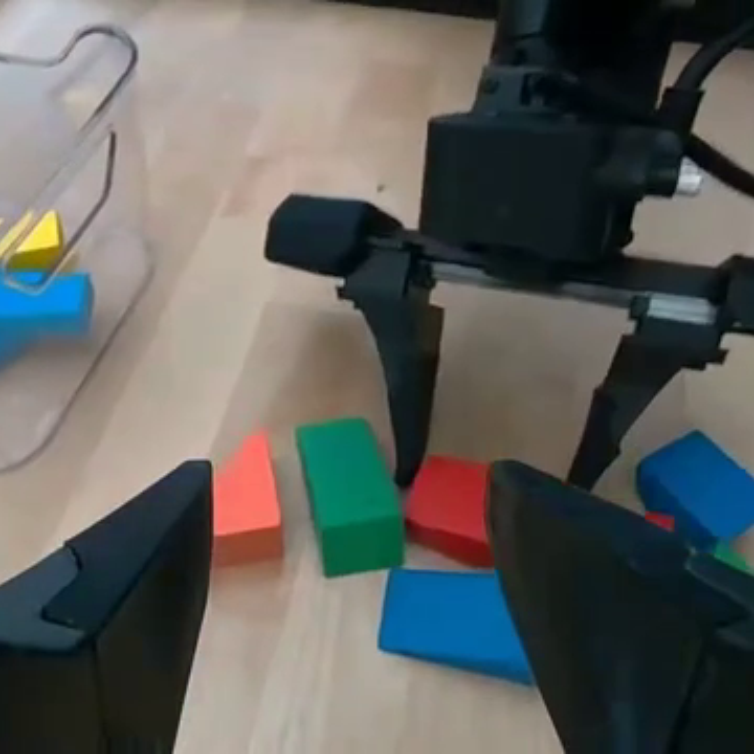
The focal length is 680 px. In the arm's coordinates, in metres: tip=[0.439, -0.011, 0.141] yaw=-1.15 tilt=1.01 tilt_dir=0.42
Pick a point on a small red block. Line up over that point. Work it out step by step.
Small red block: pixel (449, 509)
Spot straight below the gripper: (311, 711)
Offset right in the picture ≈ 0.049 m
Offset up in the picture ≈ 0.060 m
Picture right, in the arm's axes = (cos(yaw), sin(yaw)) = (cos(-1.15), sin(-1.15)) = (0.408, -0.913)
Picture up, in the arm's axes = (-sin(yaw), cos(yaw)) = (0.913, 0.408)
Move = offset right × picture right + offset up × picture up = 0.049 × (0.408, -0.913) + 0.060 × (0.913, 0.408) = (0.075, -0.020) m
Goal = tip + move = (0.439, -0.011) + (0.075, -0.020) = (0.514, -0.031) m
Distance to move = √(0.075² + (-0.020)²) = 0.078 m
Lined up already (within 0.02 m)? 0.078 ≥ 0.02, so no
